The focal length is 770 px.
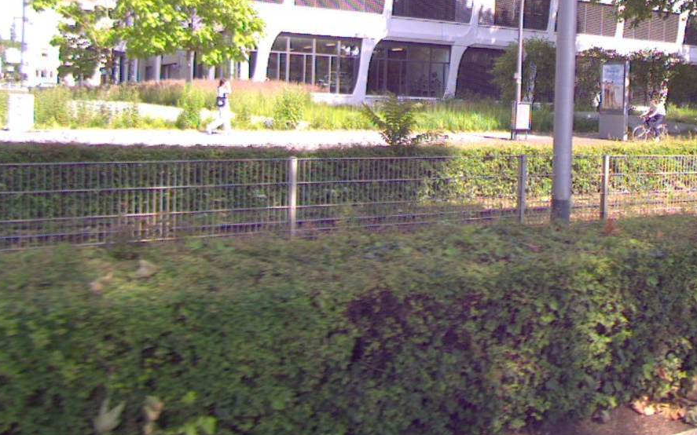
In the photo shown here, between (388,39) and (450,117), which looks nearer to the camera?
(450,117)

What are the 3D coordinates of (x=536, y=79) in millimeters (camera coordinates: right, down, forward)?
(8793, -6164, 35076)

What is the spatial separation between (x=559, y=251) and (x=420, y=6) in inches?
1666

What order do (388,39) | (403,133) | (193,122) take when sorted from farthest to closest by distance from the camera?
(388,39)
(193,122)
(403,133)

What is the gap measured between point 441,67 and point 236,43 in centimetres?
1829

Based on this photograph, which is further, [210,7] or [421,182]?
[210,7]

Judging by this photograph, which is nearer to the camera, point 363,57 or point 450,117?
point 450,117

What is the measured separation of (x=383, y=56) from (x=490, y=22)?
294 inches

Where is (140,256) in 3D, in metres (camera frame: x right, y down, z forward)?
(-1.84, 0.31, 7.37)

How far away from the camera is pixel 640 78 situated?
36.6 metres

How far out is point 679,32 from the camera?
171 feet

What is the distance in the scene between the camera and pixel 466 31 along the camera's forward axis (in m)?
45.2

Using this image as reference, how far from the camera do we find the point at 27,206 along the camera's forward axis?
9143mm

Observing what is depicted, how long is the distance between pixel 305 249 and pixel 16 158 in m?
3.63

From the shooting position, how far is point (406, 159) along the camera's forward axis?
11.0 m

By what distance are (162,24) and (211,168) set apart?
22.4 meters

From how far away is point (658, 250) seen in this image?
3710 mm

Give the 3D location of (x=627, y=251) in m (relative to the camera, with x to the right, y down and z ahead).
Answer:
(1.33, 0.16, 3.58)

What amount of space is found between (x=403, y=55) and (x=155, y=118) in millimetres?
21958

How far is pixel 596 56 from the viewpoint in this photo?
112ft

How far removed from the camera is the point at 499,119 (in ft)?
98.7

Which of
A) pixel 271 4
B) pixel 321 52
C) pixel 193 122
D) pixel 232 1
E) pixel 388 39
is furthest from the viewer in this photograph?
pixel 321 52

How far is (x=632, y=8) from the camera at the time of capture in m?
30.7
